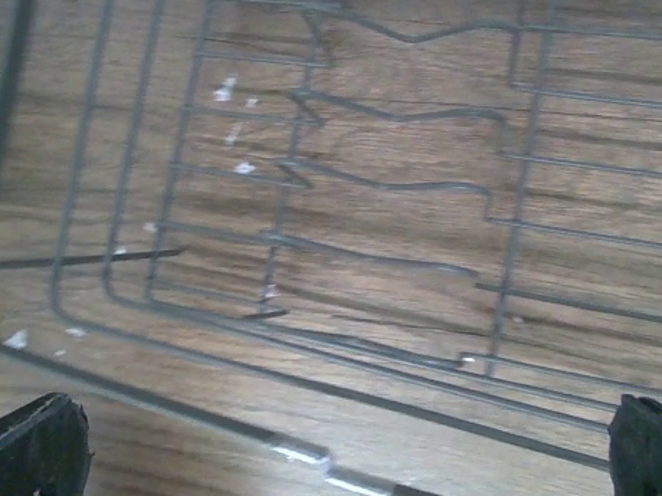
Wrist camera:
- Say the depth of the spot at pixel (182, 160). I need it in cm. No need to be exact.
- The spot at pixel (182, 160) sits about 31 centimetres away.
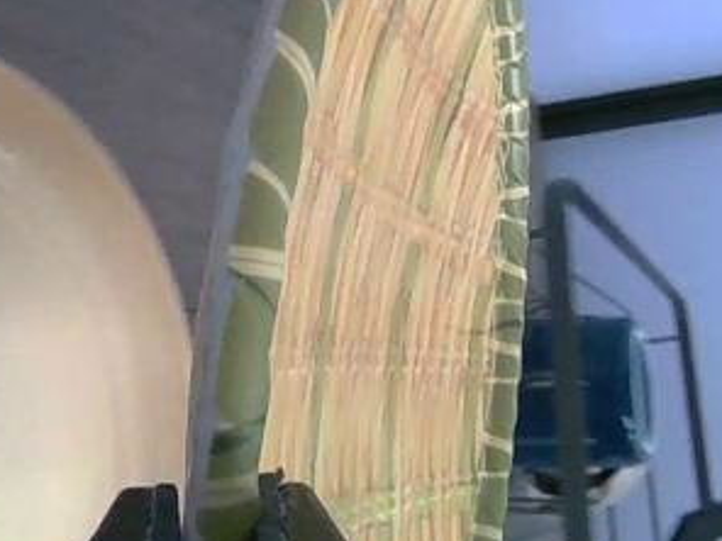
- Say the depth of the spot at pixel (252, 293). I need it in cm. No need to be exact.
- The spot at pixel (252, 293) sits about 9 centimetres away.
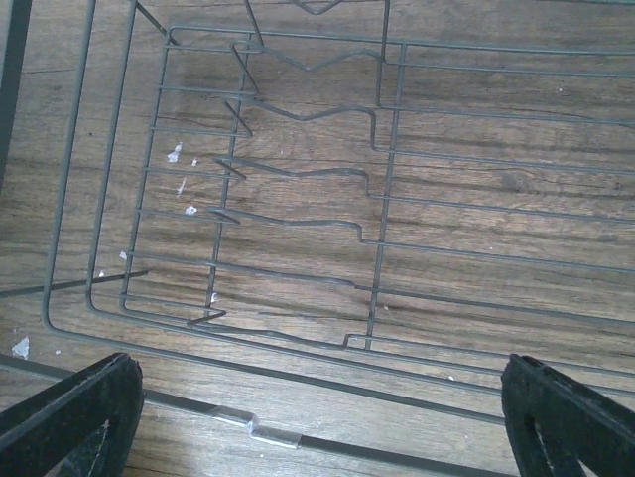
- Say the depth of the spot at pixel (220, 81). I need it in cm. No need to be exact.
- The spot at pixel (220, 81) sits about 29 centimetres away.
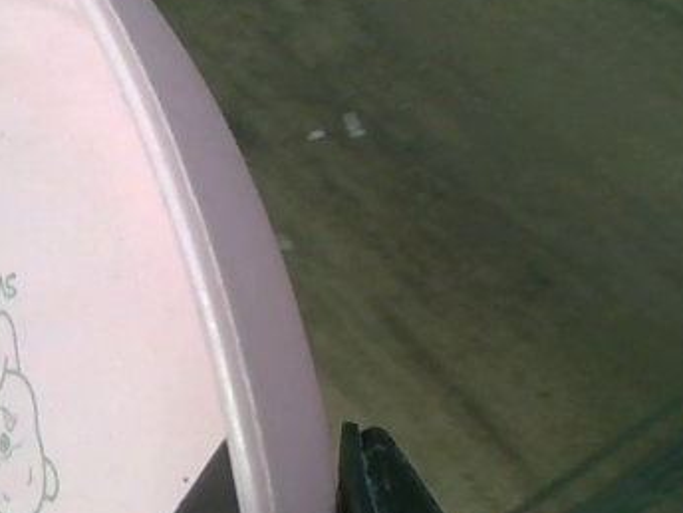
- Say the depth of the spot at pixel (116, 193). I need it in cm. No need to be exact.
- The spot at pixel (116, 193) sits about 12 centimetres away.
